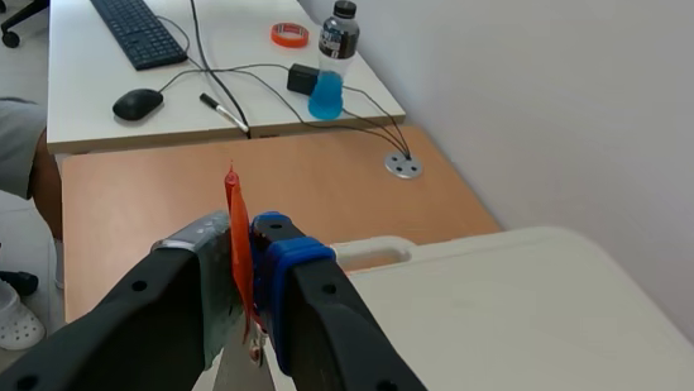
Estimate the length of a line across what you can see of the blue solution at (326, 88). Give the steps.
Actual size ~ 9.1 cm
Opposite edges: (326, 71), (326, 119)
Size in the image = 119 - 71 = 48 px
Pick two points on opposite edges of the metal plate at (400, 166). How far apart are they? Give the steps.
Actual size ~ 7.2 cm
Opposite edges: (384, 161), (422, 170)
Size in the image = sqrt((422 - 384)**2 + (170 - 161)**2) = 39 px
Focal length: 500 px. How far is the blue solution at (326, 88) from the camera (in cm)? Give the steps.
Depth = focal length * actual size / size in the image = 500 * 9.1 / 48 = 94.8 cm
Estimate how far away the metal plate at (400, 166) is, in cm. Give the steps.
Depth = focal length * actual size / size in the image = 500 * 7.2 / 39 = 92.3 cm
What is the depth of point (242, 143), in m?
0.90
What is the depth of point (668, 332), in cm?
45.8
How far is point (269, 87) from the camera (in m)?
1.01
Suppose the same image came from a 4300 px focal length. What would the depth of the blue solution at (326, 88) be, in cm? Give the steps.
Depth = focal length * actual size / size in the image = 4300 * 9.1 / 48 = 815.2 cm
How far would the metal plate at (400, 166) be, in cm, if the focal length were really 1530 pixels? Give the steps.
Depth = focal length * actual size / size in the image = 1530 * 7.2 / 39 = 282.5 cm
